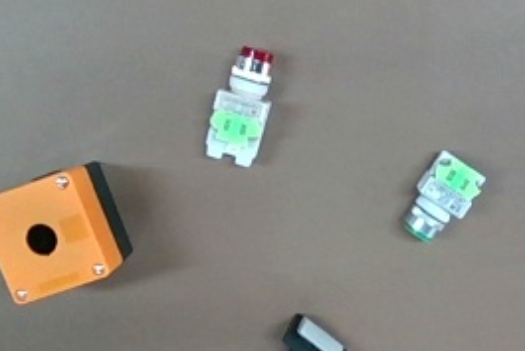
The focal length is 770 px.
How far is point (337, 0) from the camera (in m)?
0.553
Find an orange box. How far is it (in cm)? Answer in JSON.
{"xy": [54, 231], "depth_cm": 52.4}
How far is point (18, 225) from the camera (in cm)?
52.2
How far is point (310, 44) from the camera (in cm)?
55.9
